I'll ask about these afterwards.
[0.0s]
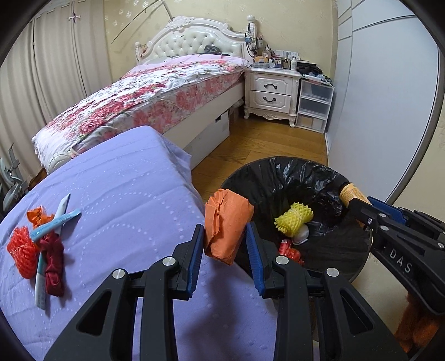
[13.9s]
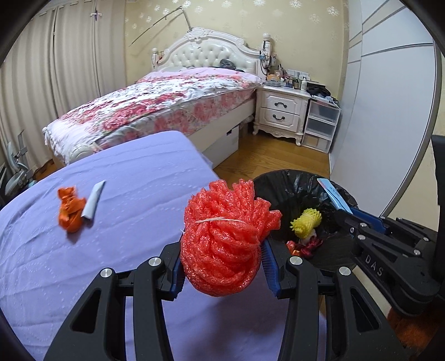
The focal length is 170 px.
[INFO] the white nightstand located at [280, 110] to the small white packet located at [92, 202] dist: 1712 millimeters
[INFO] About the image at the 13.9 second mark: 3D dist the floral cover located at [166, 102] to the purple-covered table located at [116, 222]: 691 millimeters
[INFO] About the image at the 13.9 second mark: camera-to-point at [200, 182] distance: 239 millimeters
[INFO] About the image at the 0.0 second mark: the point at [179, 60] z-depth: 1434 millimeters
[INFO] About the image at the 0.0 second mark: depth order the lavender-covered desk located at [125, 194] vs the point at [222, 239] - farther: the lavender-covered desk located at [125, 194]
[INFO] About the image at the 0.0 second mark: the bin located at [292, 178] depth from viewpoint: 325 millimeters
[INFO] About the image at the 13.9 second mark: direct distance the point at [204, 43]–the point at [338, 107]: 1827 millimeters
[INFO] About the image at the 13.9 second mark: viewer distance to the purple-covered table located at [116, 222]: 183 millimeters
